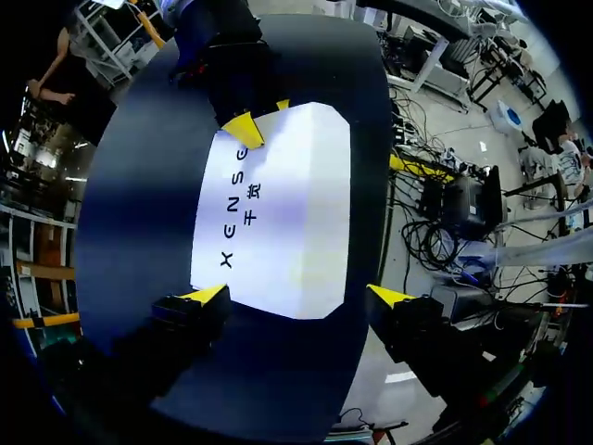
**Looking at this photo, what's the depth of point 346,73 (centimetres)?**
The camera is 27.7 centimetres from point 346,73.

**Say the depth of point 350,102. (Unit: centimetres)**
Estimated at 26.5 centimetres.

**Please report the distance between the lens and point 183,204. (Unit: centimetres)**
Roughly 24.9 centimetres from the viewpoint.

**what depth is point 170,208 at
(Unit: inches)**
Close to 9.8 inches.

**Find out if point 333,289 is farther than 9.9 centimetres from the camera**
yes

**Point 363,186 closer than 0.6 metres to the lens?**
yes

